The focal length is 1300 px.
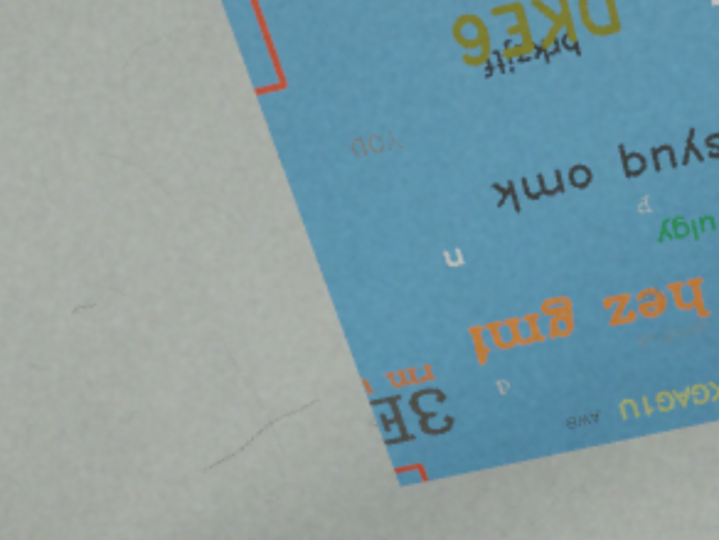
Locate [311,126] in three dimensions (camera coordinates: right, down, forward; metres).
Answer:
(-0.010, -0.034, 0.319)

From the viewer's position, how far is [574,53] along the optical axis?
0.987ft

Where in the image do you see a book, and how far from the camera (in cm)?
(572,85), 30.4 cm

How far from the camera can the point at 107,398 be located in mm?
371

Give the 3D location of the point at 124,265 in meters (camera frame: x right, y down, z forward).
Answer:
(-0.058, -0.001, 0.354)

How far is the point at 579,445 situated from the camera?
1.122 ft

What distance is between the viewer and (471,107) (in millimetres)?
310

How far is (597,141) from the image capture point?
1.011 feet

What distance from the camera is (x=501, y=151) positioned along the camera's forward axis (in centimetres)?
31.3

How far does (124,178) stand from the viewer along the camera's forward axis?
34.4cm

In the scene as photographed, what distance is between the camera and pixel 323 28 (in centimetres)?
30.9
